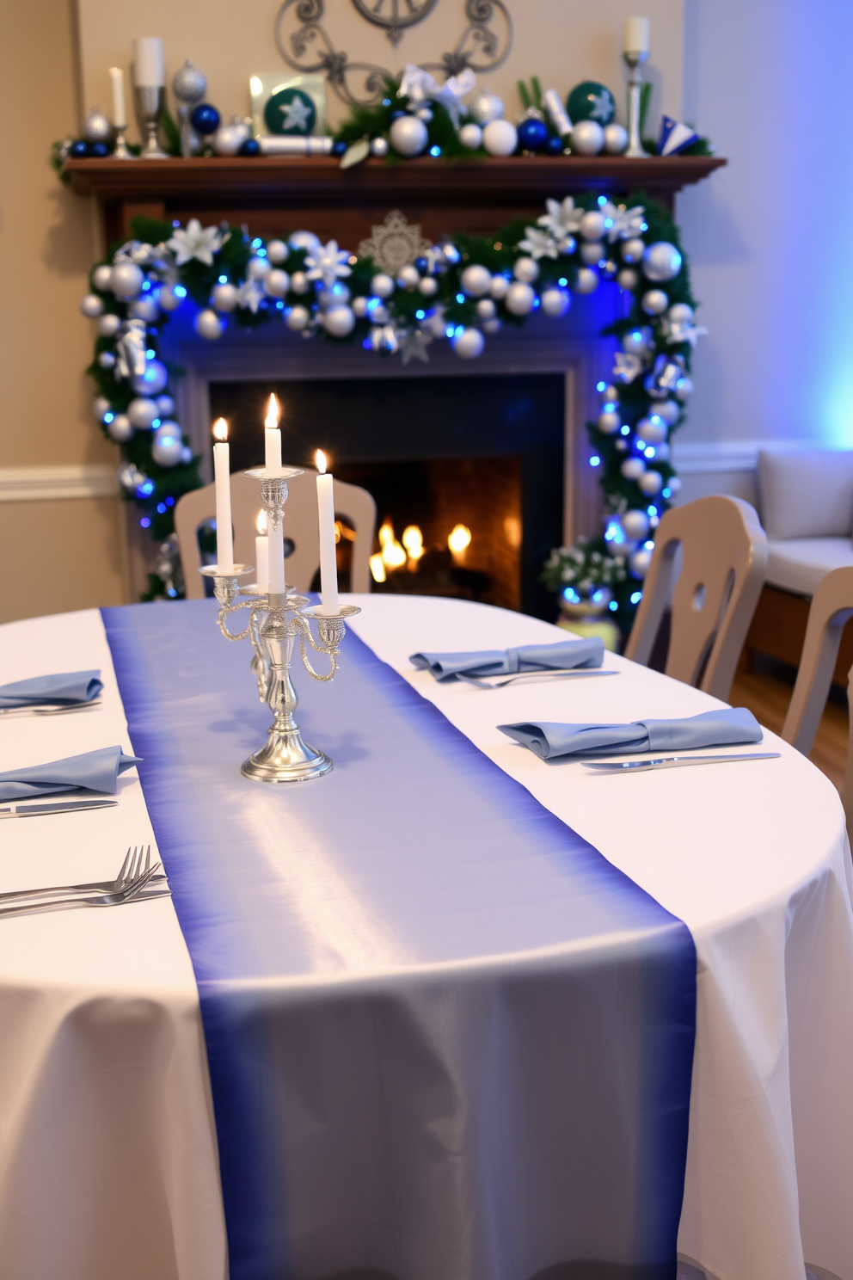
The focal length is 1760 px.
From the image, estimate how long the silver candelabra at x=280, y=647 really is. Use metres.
0.27 m.
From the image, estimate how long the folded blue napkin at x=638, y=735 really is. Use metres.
0.23 m.
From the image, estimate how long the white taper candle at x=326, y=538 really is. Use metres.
0.13 m.
